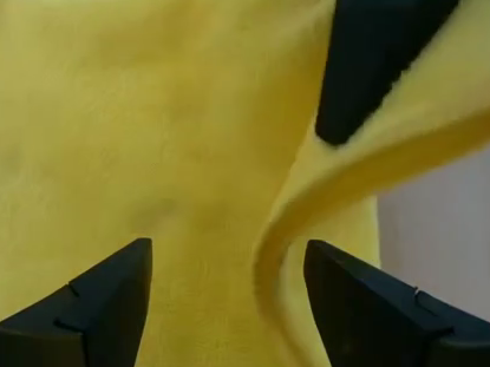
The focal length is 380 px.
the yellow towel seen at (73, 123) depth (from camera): 18cm
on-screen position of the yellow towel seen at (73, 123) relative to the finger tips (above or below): Above
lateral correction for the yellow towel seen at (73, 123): Left
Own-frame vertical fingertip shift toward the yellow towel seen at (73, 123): Up
